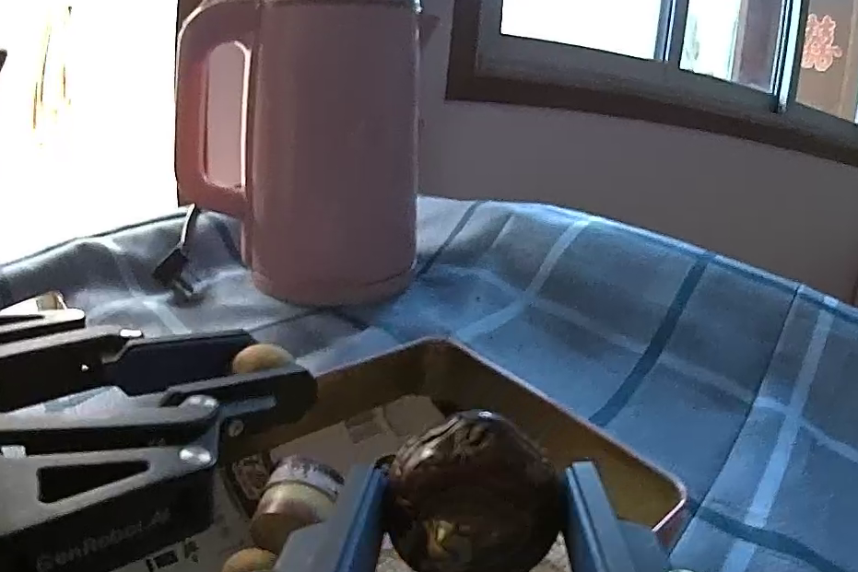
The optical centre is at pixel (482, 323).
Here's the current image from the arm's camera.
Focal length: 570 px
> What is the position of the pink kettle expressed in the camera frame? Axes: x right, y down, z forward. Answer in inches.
(-3.9, -3.7, 14.9)
